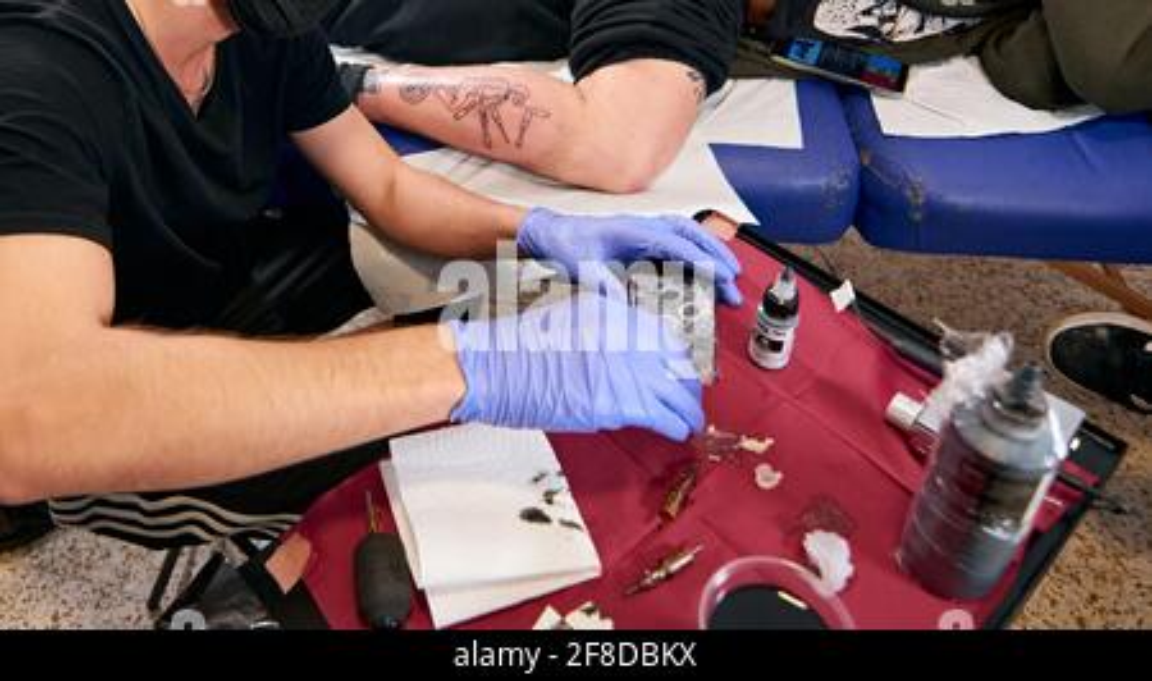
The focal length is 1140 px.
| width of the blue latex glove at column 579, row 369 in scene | 9.7 cm |
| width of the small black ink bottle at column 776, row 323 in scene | 2.9 cm |
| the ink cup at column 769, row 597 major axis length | 9.1 cm |
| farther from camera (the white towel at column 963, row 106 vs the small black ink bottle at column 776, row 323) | The white towel |
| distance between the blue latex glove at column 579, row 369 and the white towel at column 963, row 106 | 75.0 cm |
